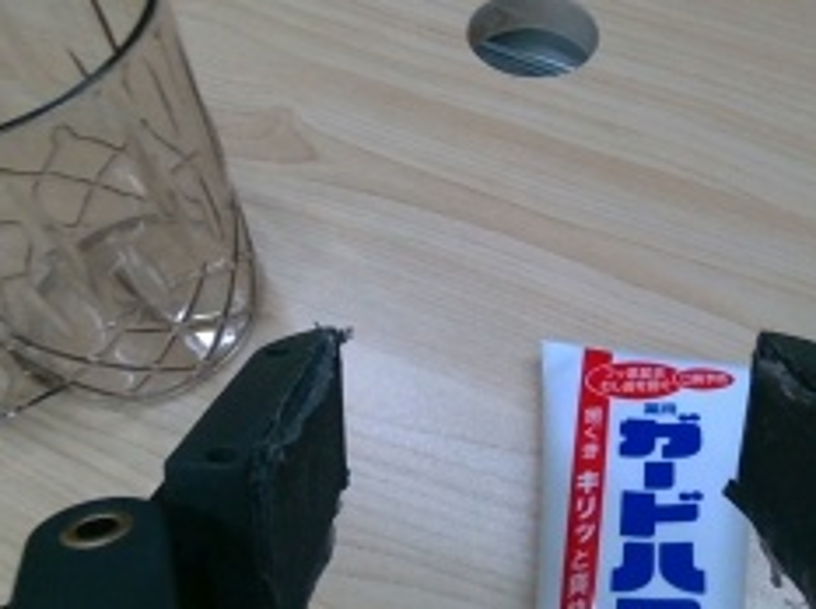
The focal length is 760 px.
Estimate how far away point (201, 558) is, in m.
0.070
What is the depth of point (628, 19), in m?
0.292
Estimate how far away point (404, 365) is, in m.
0.217
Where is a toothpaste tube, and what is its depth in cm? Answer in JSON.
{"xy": [646, 414], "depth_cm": 18.8}
